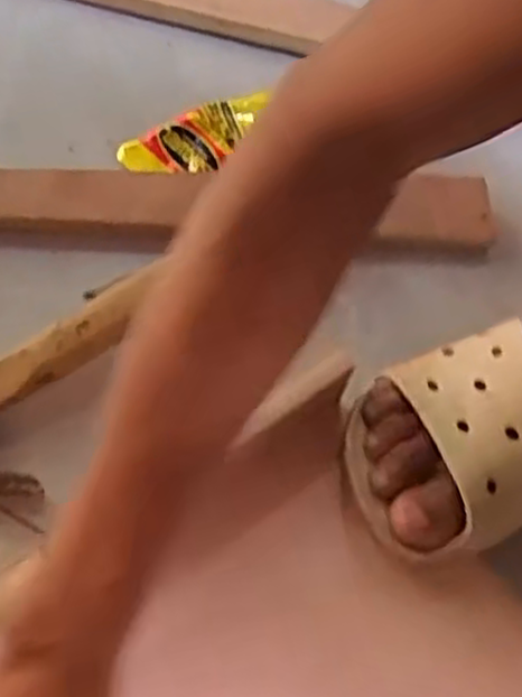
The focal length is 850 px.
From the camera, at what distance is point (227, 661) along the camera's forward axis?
46.5 cm

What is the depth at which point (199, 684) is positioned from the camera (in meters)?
0.457

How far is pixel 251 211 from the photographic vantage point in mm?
315

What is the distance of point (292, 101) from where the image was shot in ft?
0.997

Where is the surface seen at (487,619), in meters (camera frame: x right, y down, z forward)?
(0.118, 0.138, 0.503)

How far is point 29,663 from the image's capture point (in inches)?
14.10

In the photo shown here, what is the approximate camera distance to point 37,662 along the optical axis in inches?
14.09

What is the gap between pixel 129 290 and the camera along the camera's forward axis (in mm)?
532

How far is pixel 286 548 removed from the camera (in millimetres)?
496

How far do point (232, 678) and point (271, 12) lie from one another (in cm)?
53.4

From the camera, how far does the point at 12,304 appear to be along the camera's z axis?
56.4cm

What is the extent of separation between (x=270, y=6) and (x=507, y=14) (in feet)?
1.707

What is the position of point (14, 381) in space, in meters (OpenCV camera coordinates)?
(-0.147, 0.018, 0.503)

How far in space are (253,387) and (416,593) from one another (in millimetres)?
199

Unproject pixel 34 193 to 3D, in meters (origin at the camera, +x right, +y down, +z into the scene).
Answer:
(-0.158, -0.108, 0.569)

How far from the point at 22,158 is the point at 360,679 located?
0.501 metres

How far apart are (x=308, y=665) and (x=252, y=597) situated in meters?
0.041
